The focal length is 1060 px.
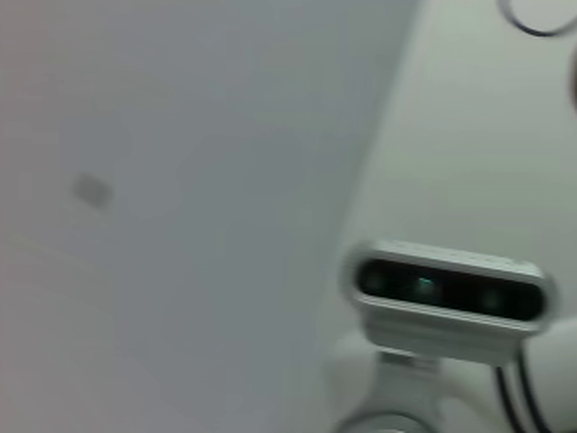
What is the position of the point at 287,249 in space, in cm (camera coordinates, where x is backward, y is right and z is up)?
(-86.7, -0.1, -2.7)

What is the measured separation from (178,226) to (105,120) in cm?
10.3

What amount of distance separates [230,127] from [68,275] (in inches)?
6.97

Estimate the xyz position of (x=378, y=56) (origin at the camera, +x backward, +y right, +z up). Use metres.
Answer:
(-0.856, 0.073, 0.130)

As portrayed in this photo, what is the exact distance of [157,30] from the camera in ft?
2.794

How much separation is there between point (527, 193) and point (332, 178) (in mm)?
331

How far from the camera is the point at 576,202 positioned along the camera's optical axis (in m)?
1.122

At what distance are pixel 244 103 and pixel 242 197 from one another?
7.6 cm

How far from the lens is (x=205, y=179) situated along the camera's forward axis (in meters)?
0.861

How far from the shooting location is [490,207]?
43.57 inches

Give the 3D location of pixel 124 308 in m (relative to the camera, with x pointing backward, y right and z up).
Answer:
(-0.866, -0.133, -0.075)

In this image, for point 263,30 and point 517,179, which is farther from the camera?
point 517,179

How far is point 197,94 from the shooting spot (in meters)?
0.856

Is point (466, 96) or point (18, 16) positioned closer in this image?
point (18, 16)

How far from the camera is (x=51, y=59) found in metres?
0.849

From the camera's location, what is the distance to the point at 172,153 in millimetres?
860

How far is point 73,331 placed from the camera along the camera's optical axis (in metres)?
0.867

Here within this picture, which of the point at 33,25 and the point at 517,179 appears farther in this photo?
the point at 517,179

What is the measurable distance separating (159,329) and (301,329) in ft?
0.381

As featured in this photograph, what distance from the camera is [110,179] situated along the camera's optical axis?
2.825ft

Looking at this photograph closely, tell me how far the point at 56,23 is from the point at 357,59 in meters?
0.240
